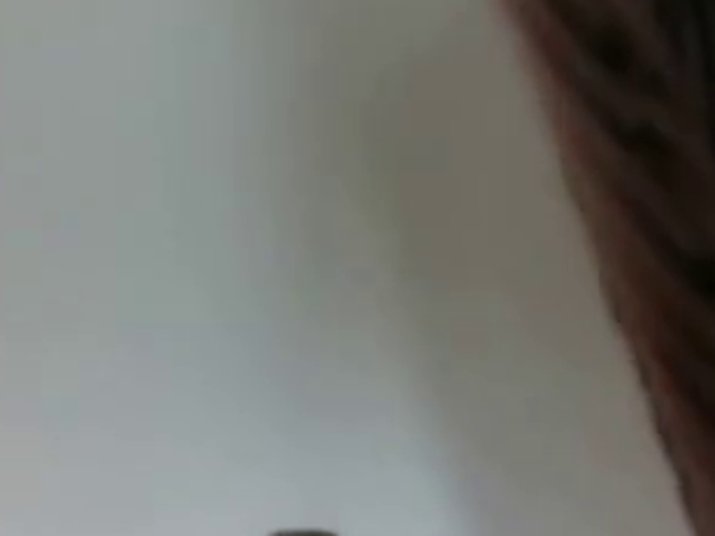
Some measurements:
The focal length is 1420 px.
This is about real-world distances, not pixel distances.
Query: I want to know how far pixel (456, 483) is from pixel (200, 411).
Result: Close to 4.3 centimetres.
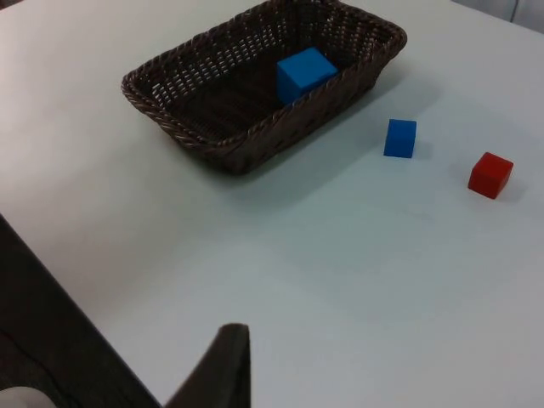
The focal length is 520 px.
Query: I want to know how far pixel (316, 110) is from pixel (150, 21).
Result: Close to 37.3 centimetres.
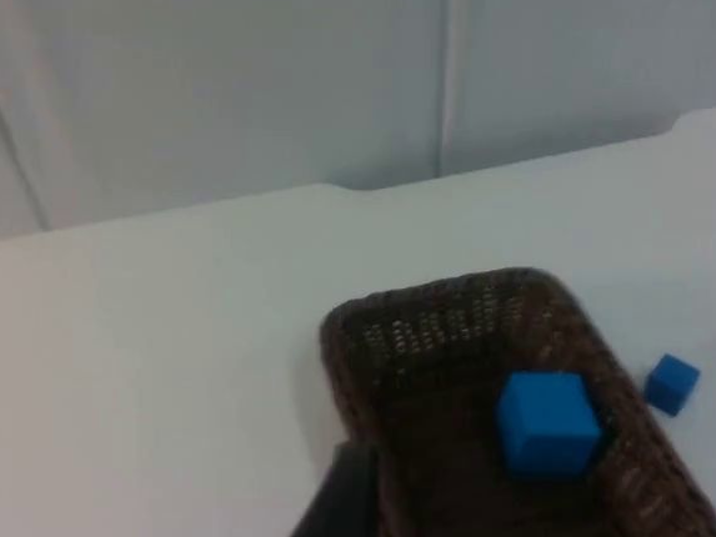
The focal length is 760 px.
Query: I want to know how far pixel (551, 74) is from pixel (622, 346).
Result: Close to 30.1 centimetres.
